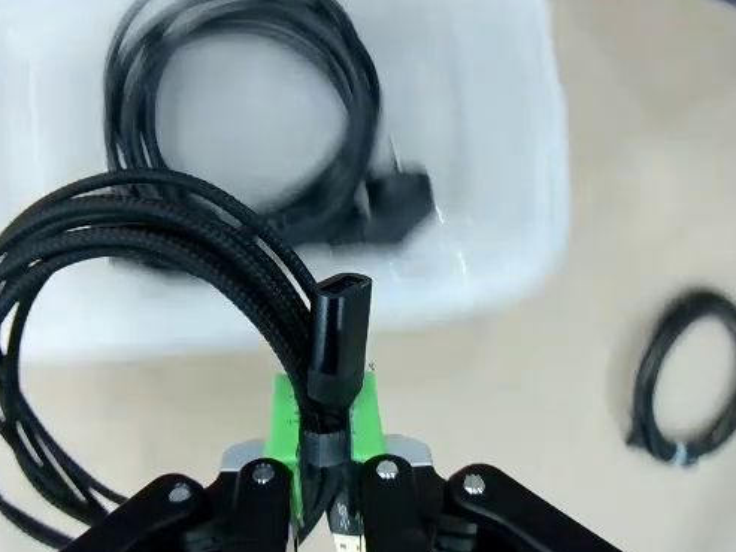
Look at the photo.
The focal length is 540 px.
(1) I'm trying to figure out if the surface at (188, 530) or the small coil at (696, 376) is closer to the camera. Which?
Solution: the surface at (188, 530)
(2) Of the surface at (624, 105) and the surface at (117, 66), which is a longer way from the camera?
Solution: the surface at (624, 105)
(3) Guess how far the surface at (599, 152) is from the lens.
Solution: 347 mm
